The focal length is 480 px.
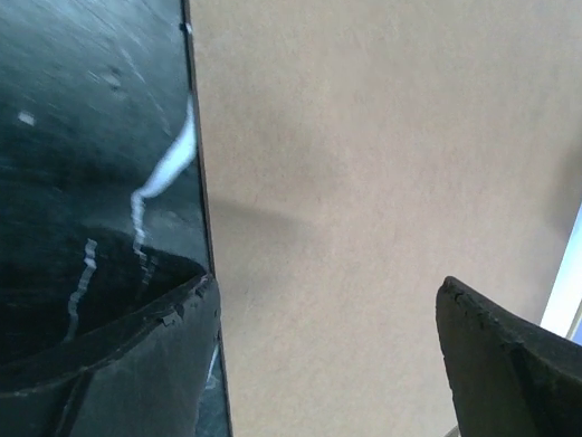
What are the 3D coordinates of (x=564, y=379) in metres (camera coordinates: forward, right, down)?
(0.067, 0.040, 0.024)

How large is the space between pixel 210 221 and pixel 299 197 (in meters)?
0.033

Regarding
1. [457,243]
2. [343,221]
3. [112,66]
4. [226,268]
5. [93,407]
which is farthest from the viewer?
[457,243]

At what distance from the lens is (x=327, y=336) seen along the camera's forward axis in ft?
0.669

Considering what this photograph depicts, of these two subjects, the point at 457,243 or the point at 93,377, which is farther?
the point at 457,243

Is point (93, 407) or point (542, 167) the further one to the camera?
point (542, 167)

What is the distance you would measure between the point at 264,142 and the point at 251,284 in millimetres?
49

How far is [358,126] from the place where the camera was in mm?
164

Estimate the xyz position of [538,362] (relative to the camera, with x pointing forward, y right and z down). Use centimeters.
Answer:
(7.7, 4.1, 2.4)

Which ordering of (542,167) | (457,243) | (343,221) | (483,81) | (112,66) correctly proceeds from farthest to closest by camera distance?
(542,167) > (457,243) > (483,81) > (343,221) > (112,66)

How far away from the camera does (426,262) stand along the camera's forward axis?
23.5cm

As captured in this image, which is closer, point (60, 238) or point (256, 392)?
point (60, 238)

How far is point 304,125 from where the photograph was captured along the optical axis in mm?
149

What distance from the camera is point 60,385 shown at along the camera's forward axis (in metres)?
0.068

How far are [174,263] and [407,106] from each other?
0.101 metres

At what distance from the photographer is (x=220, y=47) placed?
122mm

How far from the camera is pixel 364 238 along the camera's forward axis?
193 mm

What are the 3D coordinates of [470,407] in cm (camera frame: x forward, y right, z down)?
(10.8, 4.2, 4.4)

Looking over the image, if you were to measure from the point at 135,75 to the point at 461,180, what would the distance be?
0.544 ft

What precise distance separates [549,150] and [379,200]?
0.554ft

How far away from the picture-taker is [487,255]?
28.7 cm

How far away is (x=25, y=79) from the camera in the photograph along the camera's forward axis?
0.098 metres

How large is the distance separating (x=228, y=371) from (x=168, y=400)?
6.5cm
